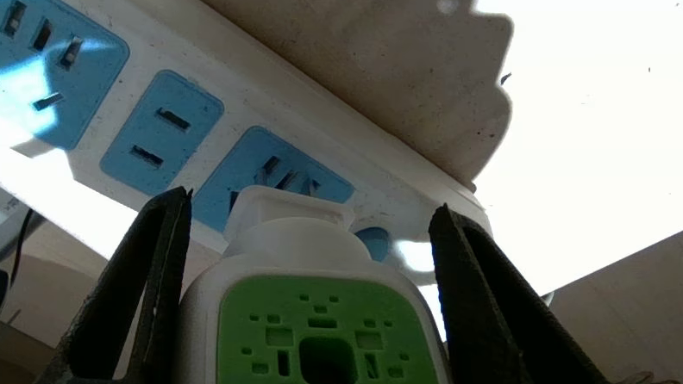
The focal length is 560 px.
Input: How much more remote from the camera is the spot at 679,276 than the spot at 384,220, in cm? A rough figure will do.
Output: 120 cm.
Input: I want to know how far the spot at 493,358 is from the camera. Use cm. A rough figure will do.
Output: 9 cm.
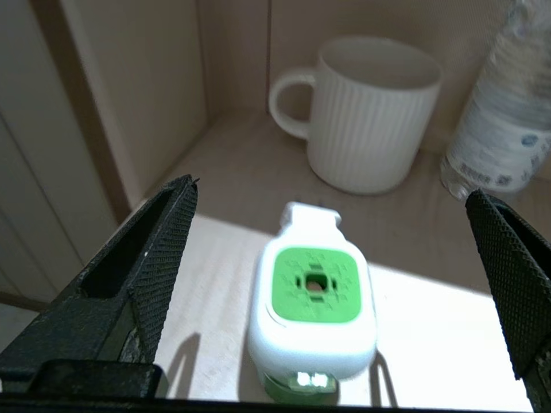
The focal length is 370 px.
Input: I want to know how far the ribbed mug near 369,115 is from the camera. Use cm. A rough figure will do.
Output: 26 cm.
